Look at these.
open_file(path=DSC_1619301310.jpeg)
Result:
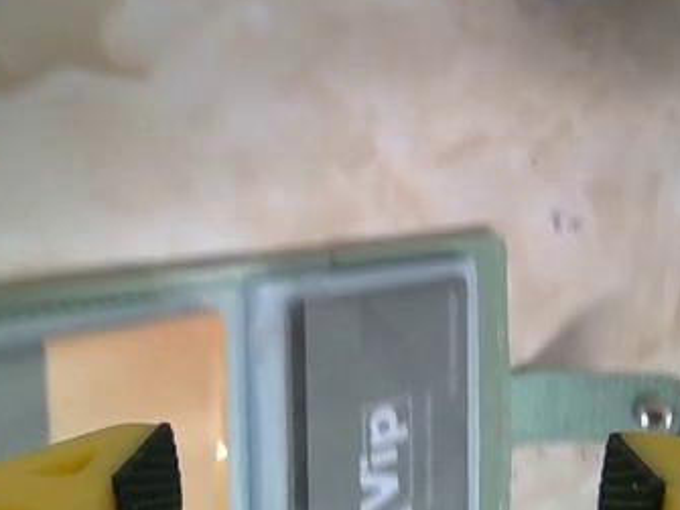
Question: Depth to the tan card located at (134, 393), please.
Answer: around 16 centimetres

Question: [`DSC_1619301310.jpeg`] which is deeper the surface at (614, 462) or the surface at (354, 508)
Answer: the surface at (354, 508)

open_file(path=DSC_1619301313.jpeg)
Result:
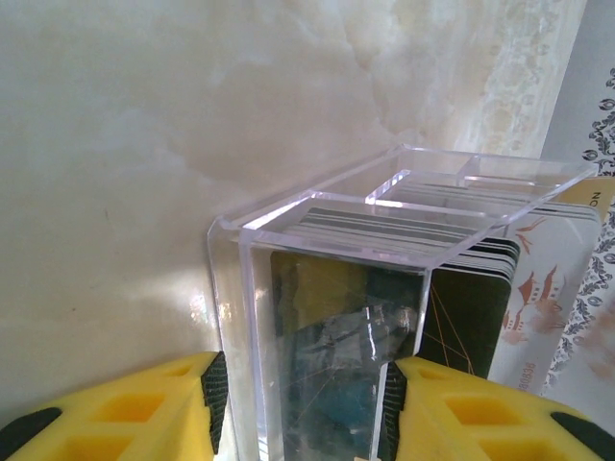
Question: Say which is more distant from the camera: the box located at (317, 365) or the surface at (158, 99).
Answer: the box located at (317, 365)

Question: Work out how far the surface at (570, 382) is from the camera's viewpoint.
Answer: around 51 centimetres

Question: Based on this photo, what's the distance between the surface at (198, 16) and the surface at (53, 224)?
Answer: around 5 centimetres

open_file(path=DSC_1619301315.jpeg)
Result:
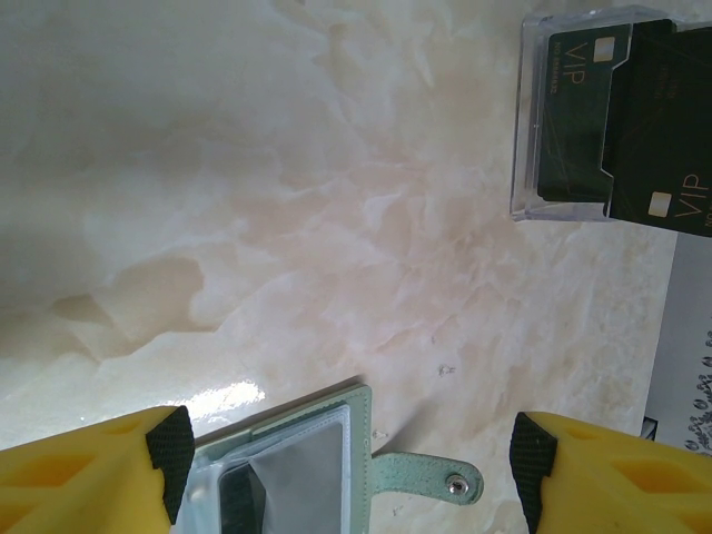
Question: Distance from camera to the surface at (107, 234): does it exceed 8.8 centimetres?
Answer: yes

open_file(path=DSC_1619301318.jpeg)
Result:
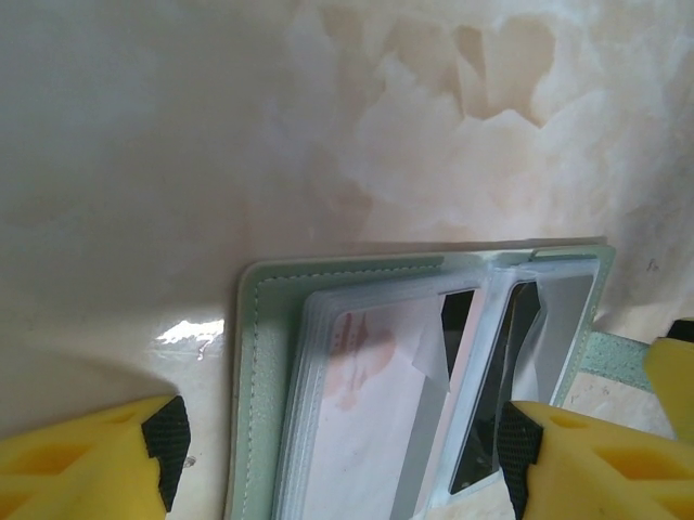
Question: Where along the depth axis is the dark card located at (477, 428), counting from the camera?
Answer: around 15 centimetres

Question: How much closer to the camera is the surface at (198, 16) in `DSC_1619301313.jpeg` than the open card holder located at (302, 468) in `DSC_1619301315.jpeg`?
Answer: 9 centimetres

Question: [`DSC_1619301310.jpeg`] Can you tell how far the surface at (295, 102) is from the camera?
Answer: around 18 centimetres

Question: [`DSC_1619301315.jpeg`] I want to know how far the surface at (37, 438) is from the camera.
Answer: around 11 centimetres

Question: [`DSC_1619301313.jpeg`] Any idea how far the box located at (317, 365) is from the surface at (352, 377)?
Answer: around 1 centimetre

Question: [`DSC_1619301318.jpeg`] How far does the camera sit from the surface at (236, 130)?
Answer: around 8 centimetres

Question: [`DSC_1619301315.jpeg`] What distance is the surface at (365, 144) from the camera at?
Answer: around 17 centimetres

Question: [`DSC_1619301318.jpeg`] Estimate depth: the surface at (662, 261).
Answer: around 22 centimetres

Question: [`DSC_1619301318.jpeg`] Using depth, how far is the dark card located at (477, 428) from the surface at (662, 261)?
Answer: around 15 centimetres

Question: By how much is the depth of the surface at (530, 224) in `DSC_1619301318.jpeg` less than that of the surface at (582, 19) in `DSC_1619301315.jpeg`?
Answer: 8 centimetres

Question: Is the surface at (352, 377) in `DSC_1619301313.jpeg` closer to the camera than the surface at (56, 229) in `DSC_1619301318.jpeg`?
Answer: no

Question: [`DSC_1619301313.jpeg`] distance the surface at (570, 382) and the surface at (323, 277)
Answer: around 58 centimetres

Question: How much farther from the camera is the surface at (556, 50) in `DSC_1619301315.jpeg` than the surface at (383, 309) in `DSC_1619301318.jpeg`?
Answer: 12 centimetres

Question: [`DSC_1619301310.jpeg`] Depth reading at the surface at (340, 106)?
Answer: around 19 centimetres

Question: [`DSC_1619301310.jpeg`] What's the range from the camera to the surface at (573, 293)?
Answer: around 25 centimetres

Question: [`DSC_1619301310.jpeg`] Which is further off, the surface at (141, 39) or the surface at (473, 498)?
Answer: the surface at (473, 498)

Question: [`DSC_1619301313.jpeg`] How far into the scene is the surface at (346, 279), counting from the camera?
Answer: around 9 centimetres

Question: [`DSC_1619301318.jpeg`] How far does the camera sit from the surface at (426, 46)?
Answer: around 10 centimetres

